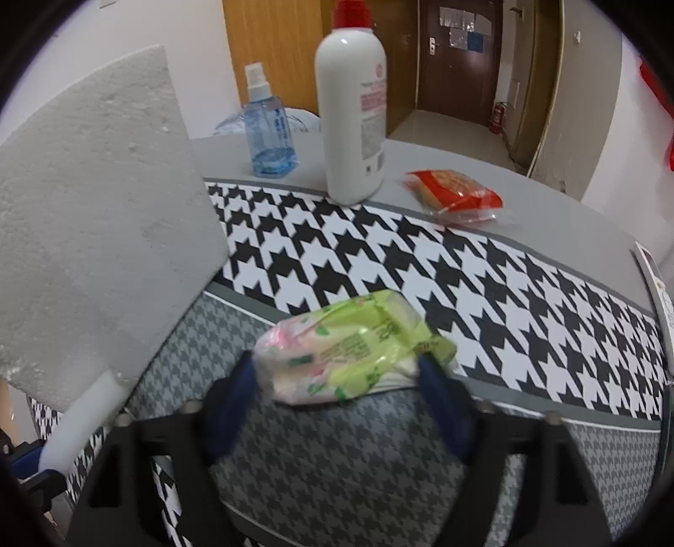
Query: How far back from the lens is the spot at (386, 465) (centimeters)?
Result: Estimated at 9.6 centimeters.
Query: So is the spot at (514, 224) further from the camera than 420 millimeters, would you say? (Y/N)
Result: N
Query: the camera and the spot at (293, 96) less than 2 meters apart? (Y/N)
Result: Y
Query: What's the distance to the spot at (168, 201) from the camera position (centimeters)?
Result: The camera is 11.2 centimeters from the spot at (168, 201).
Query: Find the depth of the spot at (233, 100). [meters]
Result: It's roughly 1.106 meters from the lens.
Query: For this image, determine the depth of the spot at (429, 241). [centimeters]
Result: The depth is 17.6 centimeters.
